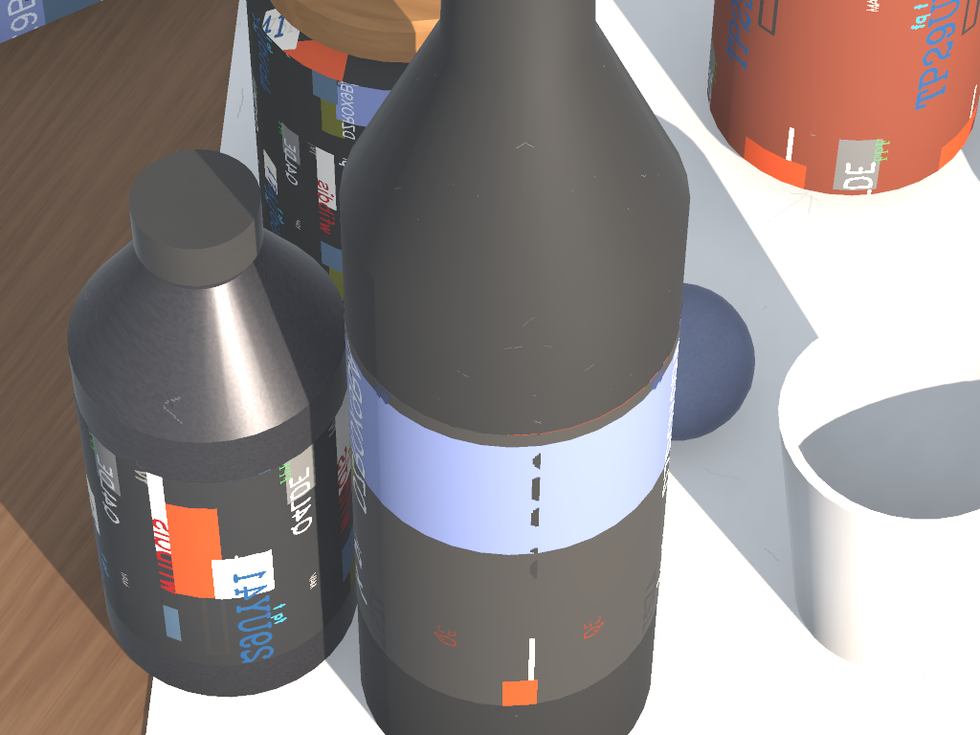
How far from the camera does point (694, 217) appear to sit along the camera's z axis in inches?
38.14

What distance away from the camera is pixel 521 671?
0.808 metres

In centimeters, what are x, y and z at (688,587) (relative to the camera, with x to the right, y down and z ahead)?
(5.3, 5.8, 89.0)

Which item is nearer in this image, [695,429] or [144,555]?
[144,555]

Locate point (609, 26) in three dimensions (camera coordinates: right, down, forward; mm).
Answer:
(36, -103, 1015)

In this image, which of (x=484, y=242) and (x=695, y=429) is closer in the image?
(x=484, y=242)

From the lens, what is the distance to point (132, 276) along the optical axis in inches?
30.63

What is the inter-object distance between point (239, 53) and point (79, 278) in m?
0.096

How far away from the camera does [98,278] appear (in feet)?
2.620

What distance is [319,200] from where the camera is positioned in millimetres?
905

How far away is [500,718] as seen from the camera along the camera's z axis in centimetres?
82.5

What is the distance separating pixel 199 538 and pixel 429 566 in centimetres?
6.4

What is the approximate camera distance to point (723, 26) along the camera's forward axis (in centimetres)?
95.1

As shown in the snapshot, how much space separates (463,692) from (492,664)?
0.64 inches

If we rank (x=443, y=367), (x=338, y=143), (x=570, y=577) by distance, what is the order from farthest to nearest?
(x=338, y=143), (x=570, y=577), (x=443, y=367)

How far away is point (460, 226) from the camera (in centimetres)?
69.5

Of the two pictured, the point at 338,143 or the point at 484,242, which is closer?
the point at 484,242

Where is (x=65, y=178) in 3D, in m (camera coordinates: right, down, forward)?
(-0.123, -0.055, 0.978)

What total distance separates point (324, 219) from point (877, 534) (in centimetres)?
18.7

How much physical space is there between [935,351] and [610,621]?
116 mm

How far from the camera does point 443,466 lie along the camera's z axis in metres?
0.748

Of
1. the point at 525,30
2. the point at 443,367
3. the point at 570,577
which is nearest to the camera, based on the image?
the point at 525,30

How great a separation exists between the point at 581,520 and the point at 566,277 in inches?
3.29
